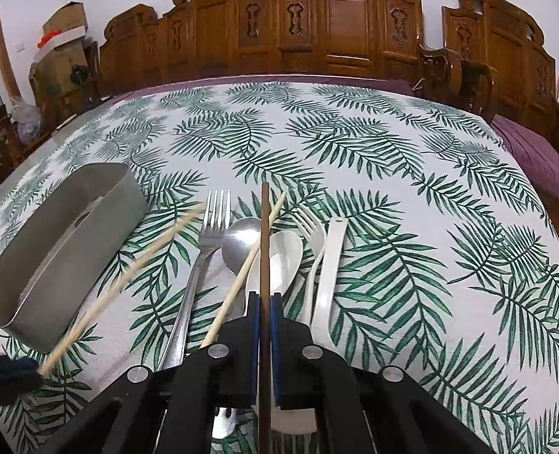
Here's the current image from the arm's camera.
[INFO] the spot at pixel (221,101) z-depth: 50.1 cm
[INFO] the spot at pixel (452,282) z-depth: 17.2 cm
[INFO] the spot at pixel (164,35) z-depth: 112.9 cm
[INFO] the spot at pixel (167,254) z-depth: 21.3 cm
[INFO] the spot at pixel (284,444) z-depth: 10.8 cm
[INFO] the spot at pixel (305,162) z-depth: 29.7 cm
